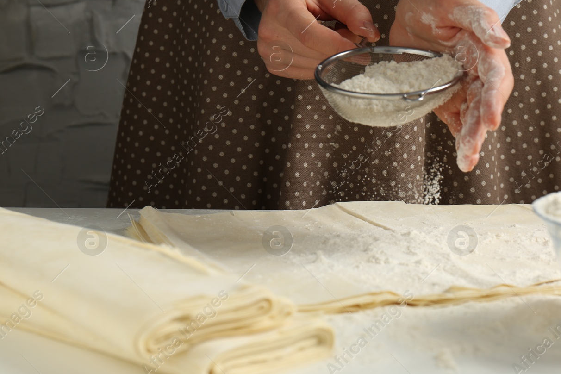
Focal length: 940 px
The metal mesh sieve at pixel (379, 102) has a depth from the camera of 0.623 m.
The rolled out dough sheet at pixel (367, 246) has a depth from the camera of 0.620 m.
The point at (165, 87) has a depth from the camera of 0.897 m.
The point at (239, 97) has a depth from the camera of 0.831 m.
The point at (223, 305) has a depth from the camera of 0.460 m.
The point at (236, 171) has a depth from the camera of 0.840 m.
